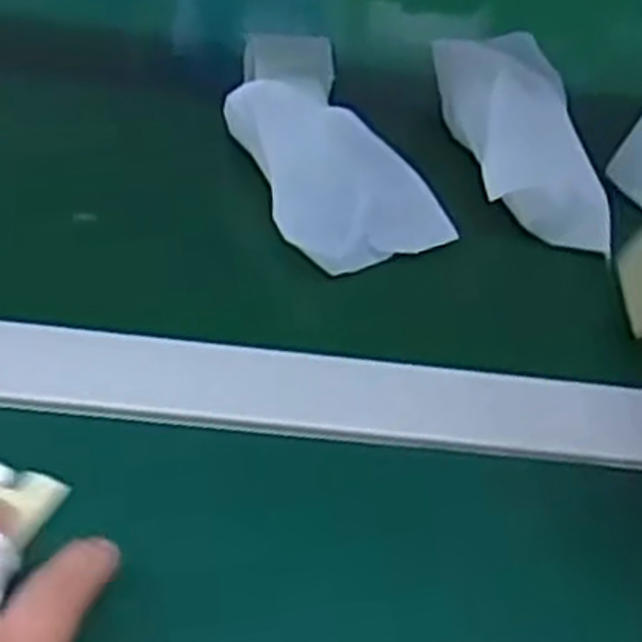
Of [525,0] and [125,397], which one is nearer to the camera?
[125,397]

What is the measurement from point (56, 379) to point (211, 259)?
0.150m

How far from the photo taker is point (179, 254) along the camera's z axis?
21.83 inches

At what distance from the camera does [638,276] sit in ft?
1.558

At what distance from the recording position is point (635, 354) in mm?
480

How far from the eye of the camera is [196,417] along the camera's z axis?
17.09 inches

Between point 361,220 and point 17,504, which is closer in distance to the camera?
point 17,504

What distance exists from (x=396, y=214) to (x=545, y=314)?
0.088 metres

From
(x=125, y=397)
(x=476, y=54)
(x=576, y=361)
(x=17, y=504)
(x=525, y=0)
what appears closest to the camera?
(x=17, y=504)

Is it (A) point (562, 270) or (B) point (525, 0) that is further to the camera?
(B) point (525, 0)

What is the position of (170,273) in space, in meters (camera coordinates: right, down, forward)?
(-0.079, -0.025, 0.549)

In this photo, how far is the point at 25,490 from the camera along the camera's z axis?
38.2 centimetres

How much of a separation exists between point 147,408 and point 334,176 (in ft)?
0.476

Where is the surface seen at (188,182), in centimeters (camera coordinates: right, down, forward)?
(-7.2, -7.5, 57.5)

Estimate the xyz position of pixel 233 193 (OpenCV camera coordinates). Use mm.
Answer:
(-48, -69, 570)

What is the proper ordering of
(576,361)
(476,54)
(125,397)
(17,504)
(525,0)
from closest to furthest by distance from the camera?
(17,504), (125,397), (576,361), (476,54), (525,0)

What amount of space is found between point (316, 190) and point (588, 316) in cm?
14.2

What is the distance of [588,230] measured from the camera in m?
0.519

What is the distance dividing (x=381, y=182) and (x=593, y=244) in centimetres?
11.0

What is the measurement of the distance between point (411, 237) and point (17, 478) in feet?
0.709

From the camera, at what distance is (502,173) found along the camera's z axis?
0.507 metres

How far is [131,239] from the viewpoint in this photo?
0.555 metres

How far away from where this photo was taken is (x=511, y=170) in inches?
20.02
